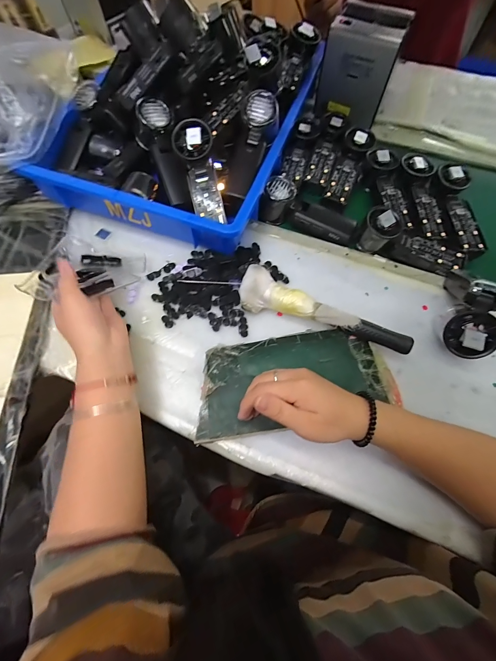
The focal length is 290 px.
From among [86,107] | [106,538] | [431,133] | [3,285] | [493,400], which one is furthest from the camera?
[431,133]

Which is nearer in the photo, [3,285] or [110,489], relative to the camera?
[110,489]

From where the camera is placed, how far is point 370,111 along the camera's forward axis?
54.9cm

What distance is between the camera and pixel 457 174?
46.4cm

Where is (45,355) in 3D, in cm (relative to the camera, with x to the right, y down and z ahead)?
(-26.0, 3.2, 38.5)

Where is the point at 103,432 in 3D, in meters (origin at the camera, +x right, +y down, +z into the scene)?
(-0.139, 0.098, 0.289)

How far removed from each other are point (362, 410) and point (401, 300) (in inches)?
8.45

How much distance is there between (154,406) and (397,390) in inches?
11.69

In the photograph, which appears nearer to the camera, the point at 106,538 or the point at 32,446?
the point at 106,538

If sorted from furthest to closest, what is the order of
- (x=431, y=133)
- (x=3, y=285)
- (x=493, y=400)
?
(x=431, y=133) → (x=3, y=285) → (x=493, y=400)

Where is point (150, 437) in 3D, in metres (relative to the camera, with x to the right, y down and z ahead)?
(-0.132, 0.146, 0.406)

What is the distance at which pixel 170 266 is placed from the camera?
0.44 metres

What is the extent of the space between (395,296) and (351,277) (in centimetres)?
6.9

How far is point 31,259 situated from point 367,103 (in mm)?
651

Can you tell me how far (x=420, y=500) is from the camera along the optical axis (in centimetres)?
31.1

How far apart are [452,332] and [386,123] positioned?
1.724 feet

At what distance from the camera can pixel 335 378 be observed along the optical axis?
13.64 inches

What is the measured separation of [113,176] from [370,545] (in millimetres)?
635

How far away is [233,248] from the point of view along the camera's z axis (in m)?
0.46

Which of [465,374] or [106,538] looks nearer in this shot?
[106,538]

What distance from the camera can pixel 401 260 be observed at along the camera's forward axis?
0.45 metres

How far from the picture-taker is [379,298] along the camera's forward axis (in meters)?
0.42

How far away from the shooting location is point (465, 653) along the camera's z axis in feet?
0.58
